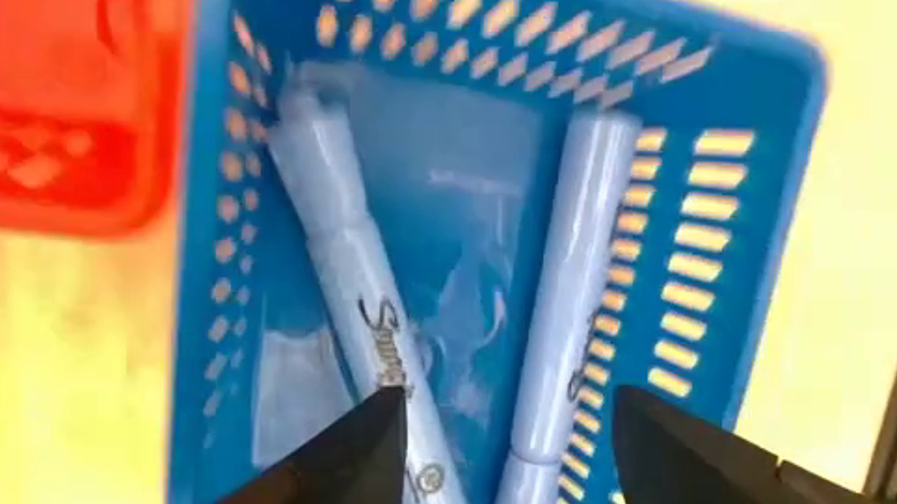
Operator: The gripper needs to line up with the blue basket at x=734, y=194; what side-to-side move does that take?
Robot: Just about 0.049 m right.
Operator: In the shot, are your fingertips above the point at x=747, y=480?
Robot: Yes.
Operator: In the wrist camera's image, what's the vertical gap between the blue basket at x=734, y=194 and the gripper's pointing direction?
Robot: You need 0.035 m up.
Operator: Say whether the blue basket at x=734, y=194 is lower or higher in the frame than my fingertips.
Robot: The blue basket at x=734, y=194 is higher in the frame.
